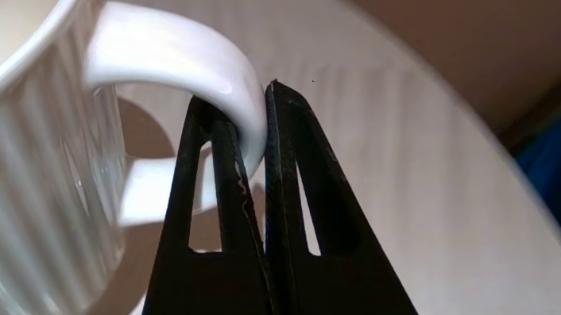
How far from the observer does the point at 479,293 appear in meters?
0.23

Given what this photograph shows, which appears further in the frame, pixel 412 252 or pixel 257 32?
pixel 257 32

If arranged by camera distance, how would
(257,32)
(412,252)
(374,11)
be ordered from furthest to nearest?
(374,11), (257,32), (412,252)

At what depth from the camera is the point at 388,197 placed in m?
0.24

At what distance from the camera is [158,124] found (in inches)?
9.40

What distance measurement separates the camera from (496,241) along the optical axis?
239 millimetres

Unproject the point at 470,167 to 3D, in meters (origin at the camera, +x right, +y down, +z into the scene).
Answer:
(0.088, 0.004, 0.258)

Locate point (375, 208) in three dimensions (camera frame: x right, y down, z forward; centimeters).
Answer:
(4.1, 2.2, 23.8)

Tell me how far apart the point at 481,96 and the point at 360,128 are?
1.241ft

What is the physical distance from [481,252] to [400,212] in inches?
1.45

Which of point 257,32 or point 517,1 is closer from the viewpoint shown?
point 257,32

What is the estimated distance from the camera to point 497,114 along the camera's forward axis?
0.62 metres

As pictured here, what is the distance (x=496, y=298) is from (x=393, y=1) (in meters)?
0.30

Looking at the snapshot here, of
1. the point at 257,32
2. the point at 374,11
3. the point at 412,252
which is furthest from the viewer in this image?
the point at 374,11

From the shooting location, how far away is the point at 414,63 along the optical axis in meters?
0.29

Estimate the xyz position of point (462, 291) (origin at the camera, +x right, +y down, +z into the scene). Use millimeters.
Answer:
(73, 54, 225)

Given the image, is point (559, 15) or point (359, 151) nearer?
point (359, 151)

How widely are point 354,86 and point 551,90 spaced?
0.40 metres

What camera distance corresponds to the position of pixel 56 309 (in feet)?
0.37

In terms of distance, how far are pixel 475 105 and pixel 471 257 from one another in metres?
0.41

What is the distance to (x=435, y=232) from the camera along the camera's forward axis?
23.7cm

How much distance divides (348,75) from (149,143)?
111 millimetres

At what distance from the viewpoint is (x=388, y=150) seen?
25.5 centimetres
